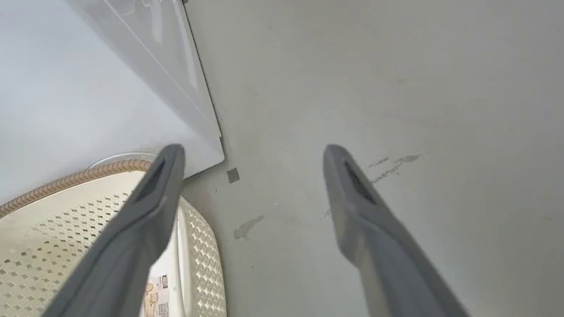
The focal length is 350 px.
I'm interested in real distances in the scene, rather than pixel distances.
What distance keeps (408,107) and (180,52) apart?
0.339 m

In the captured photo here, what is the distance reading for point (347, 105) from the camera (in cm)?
52.3

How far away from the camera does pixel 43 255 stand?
0.458 m

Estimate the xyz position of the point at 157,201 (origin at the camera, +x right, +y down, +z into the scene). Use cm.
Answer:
(-3.4, 1.1, 9.3)

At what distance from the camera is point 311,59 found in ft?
1.876

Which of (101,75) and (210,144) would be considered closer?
(101,75)

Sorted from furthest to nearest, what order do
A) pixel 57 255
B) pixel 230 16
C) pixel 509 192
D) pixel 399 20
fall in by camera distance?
pixel 230 16, pixel 399 20, pixel 57 255, pixel 509 192

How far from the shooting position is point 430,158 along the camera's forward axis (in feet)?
1.505

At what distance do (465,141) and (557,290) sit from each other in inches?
7.22

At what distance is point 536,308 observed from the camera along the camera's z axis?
0.355 metres

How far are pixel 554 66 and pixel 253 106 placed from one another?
0.397 metres

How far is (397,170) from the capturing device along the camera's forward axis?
1.521ft

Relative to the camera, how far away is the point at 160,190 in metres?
0.097

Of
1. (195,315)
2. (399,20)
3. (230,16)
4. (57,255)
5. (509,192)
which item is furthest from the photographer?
(230,16)

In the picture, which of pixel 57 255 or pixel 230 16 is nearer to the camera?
pixel 57 255

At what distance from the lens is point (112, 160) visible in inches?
15.81

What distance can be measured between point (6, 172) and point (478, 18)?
0.637m

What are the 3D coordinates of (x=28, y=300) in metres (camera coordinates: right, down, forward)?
(-0.345, 0.193, 0.439)

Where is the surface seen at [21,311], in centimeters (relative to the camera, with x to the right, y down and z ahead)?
(-34.6, 20.4, 42.7)

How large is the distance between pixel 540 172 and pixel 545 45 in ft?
0.583

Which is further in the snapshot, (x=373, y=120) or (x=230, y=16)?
(x=230, y=16)

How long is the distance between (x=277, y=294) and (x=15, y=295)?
34.7cm

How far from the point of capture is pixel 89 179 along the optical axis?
39.2 cm
